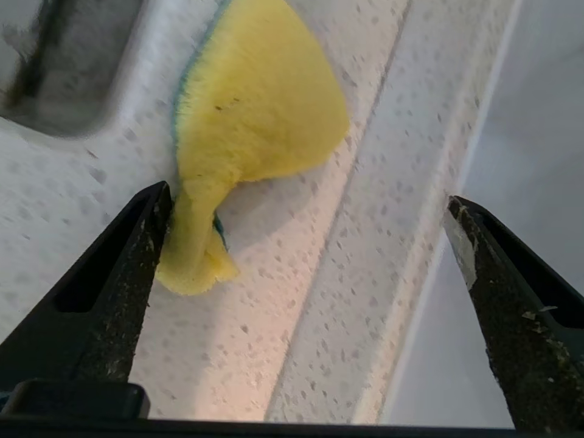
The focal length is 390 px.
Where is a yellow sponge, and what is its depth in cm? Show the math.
Location: (260, 122)
Endpoints: (164, 284), (307, 29)
Span in pixels = sqrt((307 - 164)^2 + (284 - 29)^2) = 292 px
Real span: about 9.9 cm
Depth = focal length * real span / span in pixels = 390 * 9.9 / 292 = 13.2 cm
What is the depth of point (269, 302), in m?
0.166
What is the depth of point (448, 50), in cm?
16.0
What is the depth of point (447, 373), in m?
0.138
